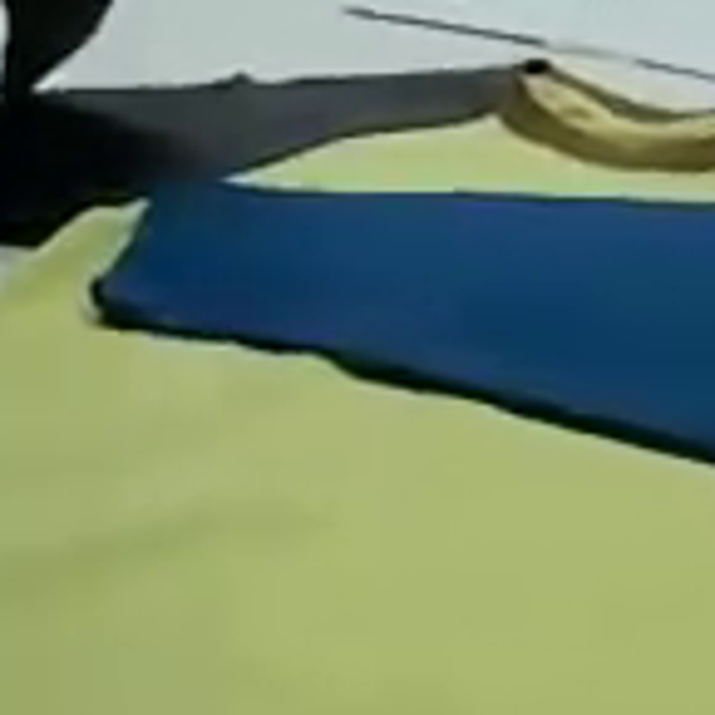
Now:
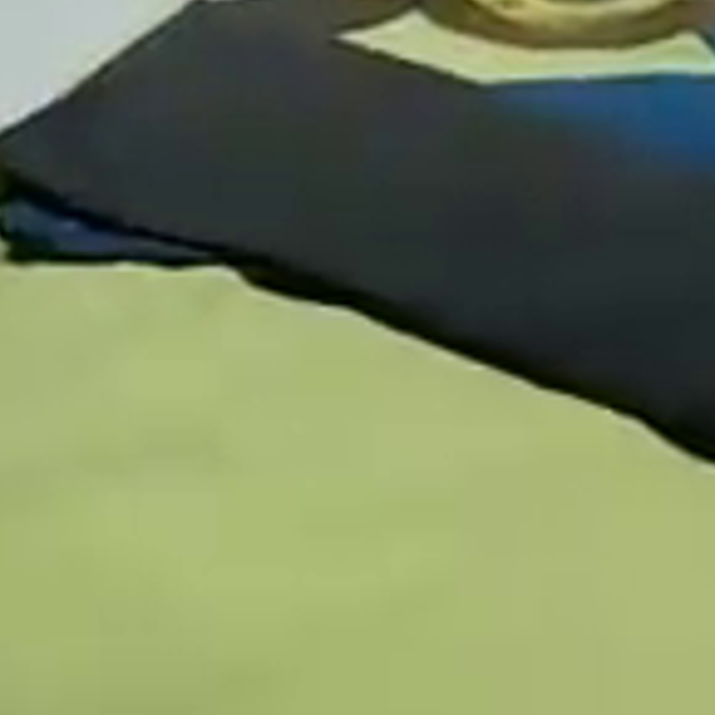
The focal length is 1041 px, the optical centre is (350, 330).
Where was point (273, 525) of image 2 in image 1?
[373, 603]
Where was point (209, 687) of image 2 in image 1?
out of view
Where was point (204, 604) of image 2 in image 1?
[310, 670]
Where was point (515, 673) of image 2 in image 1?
out of view
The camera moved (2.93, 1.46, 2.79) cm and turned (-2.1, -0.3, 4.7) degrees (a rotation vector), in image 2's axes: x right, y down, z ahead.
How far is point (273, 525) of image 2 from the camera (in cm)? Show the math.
Match in image 1: (373, 603)
Lens distortion: small
Without the rotation = (373, 603) rotated by (2.1, 0.3, -4.7) degrees = (399, 560)
Parallax in x = 399 - 273 = 126 px
Pixels from centre = 399 - 350 = 49 px
Depth = (focal length * move right - pixels from centre * move ahead) / parallax = (1041 * 2.93 - 49 * 2.79) / 126 = (3050.13 - 136.71) / 126 = 2913.42 / 126 = 23.1 cm
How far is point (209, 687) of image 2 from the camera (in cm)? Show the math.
Match in image 1: out of view, so can't triangulate
Depth ≈ 19.9 cm
